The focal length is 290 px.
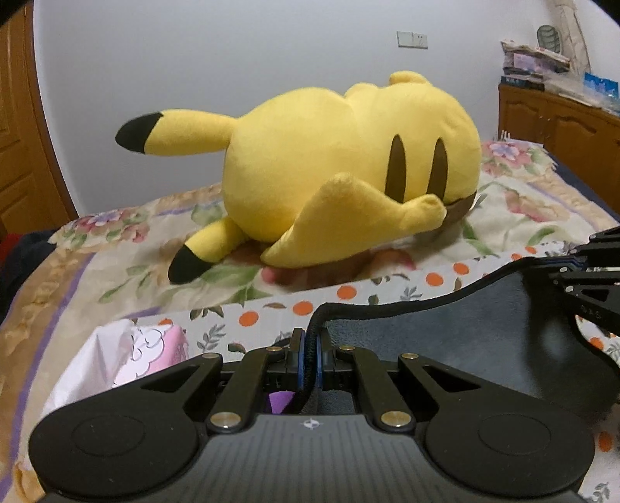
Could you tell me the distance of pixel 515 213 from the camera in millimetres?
436

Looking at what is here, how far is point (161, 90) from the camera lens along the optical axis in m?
1.037

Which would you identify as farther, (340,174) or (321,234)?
(321,234)

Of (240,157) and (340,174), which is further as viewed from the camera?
(240,157)

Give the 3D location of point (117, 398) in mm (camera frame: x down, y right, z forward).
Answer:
(35, -52, 59)

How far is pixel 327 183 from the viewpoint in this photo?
254 mm

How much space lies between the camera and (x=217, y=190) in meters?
0.652

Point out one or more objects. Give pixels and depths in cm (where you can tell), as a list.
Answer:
- wooden cabinet [562,132]
- dark grey towel [465,337]: 21.2 cm
- flowered bedspread [97,271]: 41.2 cm
- big yellow plush toy [349,186]: 25.3 cm

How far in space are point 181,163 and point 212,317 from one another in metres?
1.259

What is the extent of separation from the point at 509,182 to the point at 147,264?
777 mm

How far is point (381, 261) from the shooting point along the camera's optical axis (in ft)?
1.211

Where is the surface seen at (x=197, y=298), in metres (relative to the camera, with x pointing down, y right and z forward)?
(0.039, -0.150, 0.355)

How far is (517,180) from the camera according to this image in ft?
1.816

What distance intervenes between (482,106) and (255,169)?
167.7cm

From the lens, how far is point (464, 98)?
49.58 inches

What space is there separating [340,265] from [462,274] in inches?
6.05

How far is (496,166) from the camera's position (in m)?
0.615

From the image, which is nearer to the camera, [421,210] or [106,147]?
[421,210]
